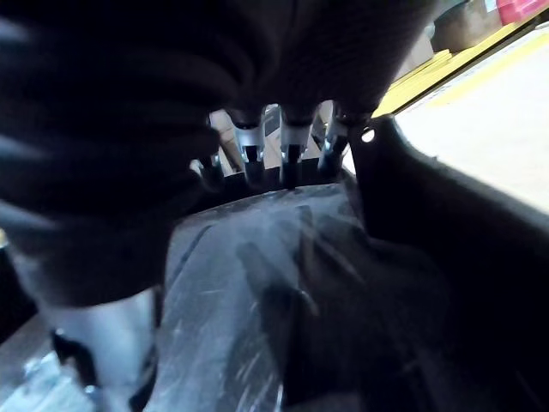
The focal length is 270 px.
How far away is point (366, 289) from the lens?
11.3cm

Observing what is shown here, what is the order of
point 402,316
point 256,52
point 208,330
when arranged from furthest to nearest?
point 208,330 → point 402,316 → point 256,52

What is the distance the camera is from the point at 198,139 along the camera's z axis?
6.5cm

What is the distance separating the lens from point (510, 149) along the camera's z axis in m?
0.139

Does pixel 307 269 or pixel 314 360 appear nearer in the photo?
pixel 314 360

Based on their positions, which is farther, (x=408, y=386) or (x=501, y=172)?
(x=501, y=172)

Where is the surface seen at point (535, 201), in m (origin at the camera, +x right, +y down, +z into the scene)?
(0.107, -0.007, 0.105)

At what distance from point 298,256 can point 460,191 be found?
0.082 meters

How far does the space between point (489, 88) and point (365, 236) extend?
17.9 centimetres

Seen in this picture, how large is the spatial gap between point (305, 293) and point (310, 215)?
67 mm

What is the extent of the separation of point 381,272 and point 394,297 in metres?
0.014

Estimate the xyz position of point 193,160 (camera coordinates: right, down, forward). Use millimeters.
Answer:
(-17, -15, 67)

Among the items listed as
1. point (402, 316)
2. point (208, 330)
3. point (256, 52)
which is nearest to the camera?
point (256, 52)

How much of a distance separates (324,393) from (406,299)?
0.045 m

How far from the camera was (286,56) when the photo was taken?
2.92 inches

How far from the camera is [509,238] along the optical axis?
73mm

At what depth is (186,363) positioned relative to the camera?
0.122m

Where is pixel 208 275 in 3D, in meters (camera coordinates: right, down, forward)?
(-0.033, 0.035, 0.170)

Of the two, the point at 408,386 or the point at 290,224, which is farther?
the point at 290,224

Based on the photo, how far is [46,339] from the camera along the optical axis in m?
0.182

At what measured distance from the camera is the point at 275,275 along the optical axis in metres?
0.145

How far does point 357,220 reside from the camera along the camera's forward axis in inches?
5.99

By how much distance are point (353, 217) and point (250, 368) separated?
95 mm
